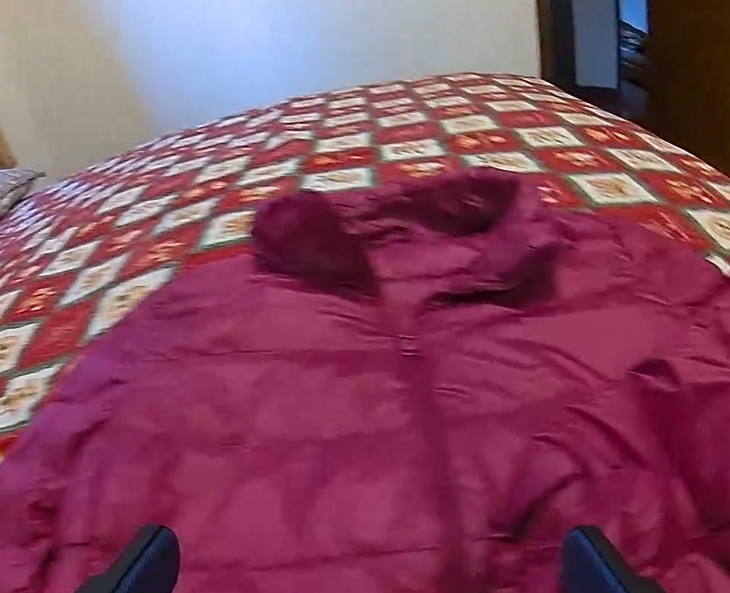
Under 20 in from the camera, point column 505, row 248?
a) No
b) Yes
b)
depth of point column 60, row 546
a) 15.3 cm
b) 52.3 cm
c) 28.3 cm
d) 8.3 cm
a)
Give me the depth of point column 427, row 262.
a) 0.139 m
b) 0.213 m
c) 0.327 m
c)
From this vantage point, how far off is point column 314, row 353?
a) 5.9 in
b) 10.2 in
b)
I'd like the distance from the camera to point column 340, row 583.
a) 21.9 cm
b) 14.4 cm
b)
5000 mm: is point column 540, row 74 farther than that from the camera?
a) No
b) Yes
a)
